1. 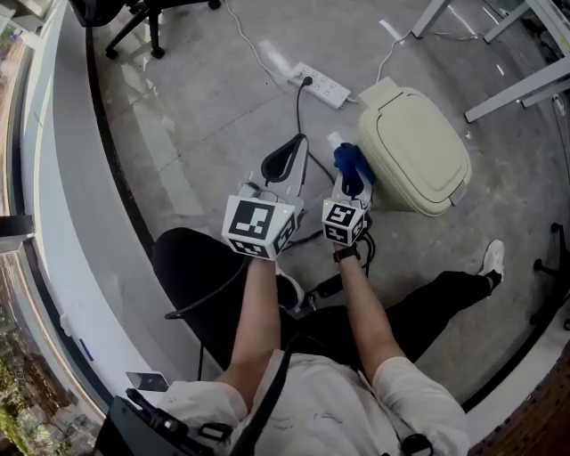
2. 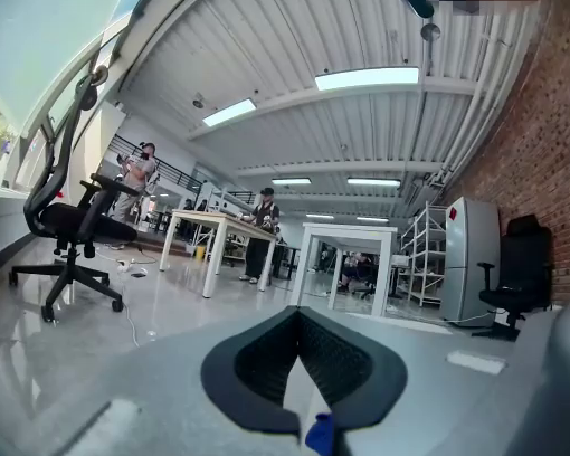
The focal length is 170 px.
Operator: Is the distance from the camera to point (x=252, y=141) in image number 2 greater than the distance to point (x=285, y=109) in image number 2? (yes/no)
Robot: yes
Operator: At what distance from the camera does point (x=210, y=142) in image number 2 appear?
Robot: 384 cm
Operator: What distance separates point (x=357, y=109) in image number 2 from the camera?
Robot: 212 cm
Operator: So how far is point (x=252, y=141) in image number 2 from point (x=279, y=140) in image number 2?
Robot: 69 cm
